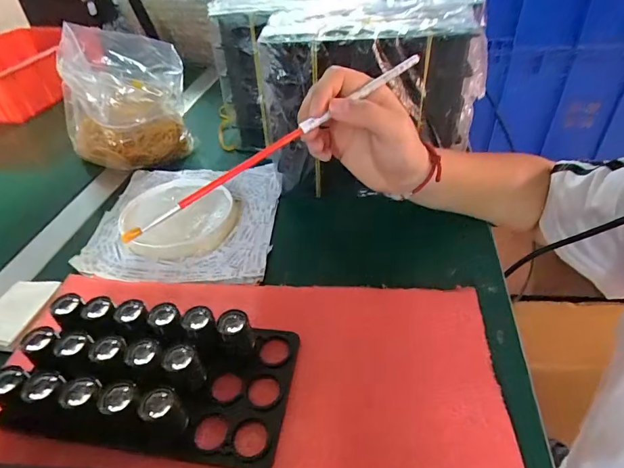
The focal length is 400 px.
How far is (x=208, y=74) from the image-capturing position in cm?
77.8

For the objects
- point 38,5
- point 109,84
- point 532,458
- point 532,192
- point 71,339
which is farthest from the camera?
point 38,5

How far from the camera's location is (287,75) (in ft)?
1.226

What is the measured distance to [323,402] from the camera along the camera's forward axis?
0.276 m

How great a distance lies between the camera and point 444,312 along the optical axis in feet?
1.055

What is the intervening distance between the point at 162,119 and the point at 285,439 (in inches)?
15.84

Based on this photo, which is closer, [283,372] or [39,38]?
[283,372]

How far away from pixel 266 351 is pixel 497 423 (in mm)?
162

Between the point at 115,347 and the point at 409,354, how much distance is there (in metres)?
0.209

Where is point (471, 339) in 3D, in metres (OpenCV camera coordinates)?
(0.119, 0.079, 0.303)

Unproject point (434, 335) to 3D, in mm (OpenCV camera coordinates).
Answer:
(93, 77, 307)

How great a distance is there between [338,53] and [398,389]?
27.9 cm

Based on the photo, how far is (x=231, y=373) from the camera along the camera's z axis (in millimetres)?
292

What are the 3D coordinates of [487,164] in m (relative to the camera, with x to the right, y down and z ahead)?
(0.171, -0.067, 0.393)

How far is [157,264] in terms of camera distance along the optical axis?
1.295ft

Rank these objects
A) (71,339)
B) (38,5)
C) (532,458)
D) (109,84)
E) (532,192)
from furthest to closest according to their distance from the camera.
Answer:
(38,5) → (109,84) → (532,192) → (71,339) → (532,458)

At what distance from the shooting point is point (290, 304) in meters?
0.335

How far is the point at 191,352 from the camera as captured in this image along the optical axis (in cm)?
27.8

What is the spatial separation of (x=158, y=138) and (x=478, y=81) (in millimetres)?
379

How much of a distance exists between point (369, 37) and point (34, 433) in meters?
0.395

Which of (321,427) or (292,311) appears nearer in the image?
(321,427)

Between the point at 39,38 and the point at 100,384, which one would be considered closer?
the point at 100,384

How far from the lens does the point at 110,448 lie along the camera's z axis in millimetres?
255
